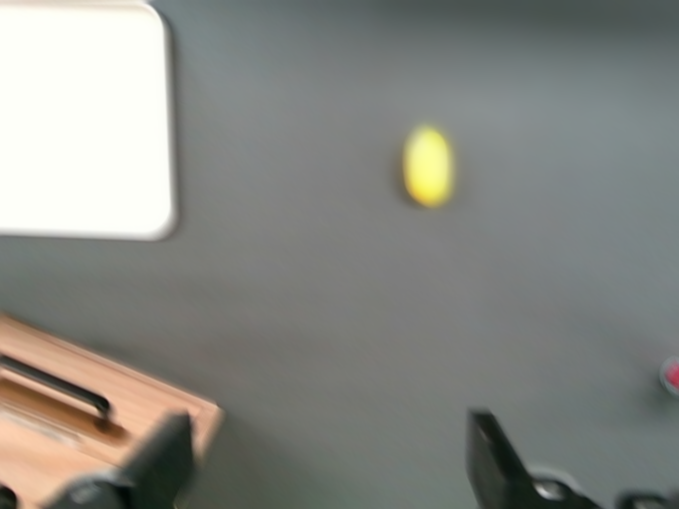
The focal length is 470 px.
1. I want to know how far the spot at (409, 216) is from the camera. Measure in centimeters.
54.8 centimeters
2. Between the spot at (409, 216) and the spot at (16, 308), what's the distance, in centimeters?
49.7 centimeters
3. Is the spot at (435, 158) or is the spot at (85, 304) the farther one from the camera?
The spot at (85, 304)
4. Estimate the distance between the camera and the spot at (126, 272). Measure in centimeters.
57.5 centimeters
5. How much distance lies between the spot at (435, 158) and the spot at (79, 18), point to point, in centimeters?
42.2 centimeters
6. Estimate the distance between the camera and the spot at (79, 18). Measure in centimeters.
52.5 centimeters
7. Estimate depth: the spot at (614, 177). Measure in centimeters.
52.9 centimeters
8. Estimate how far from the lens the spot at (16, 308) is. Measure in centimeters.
58.7 centimeters
